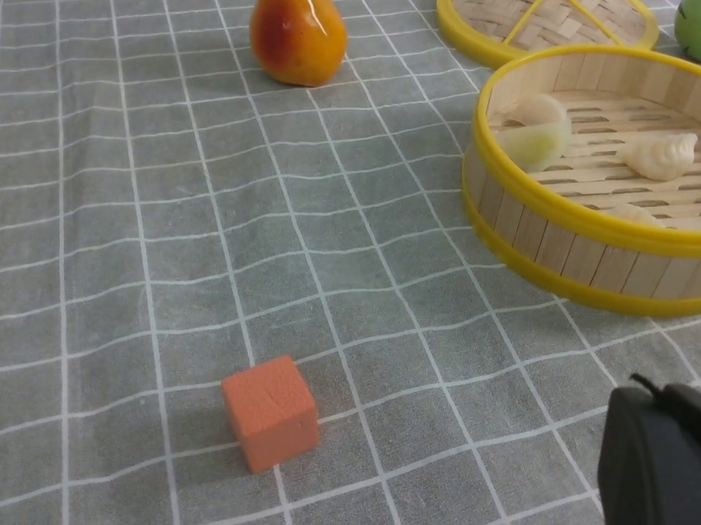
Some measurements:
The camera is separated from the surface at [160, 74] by 23.2 inches.
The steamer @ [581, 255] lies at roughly 15.0 inches from the camera.
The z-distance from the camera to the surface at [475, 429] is 13.6 inches.
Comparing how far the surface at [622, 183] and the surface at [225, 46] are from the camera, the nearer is the surface at [622, 183].
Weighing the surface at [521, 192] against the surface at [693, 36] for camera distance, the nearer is the surface at [521, 192].
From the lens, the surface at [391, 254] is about 17.2 inches away.
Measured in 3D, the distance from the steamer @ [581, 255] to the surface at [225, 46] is 16.1 inches.
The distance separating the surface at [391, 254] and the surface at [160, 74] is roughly 11.5 inches.
